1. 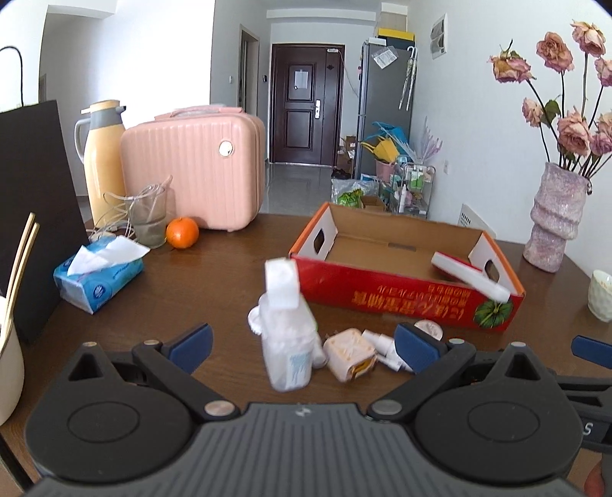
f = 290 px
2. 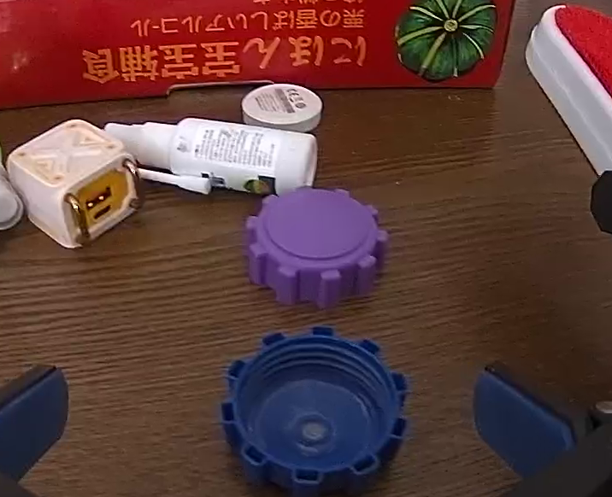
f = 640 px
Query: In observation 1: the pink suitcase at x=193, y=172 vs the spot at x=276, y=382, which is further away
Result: Looks like the pink suitcase at x=193, y=172.
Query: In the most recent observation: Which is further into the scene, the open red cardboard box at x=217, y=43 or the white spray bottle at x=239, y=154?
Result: The open red cardboard box sits farther back.
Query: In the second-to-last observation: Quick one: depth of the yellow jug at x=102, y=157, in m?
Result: Its depth is about 0.509 m.
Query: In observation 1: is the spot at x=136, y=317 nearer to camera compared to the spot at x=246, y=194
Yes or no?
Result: Yes
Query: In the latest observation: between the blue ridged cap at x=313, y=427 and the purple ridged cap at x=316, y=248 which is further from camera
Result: The purple ridged cap is more distant.
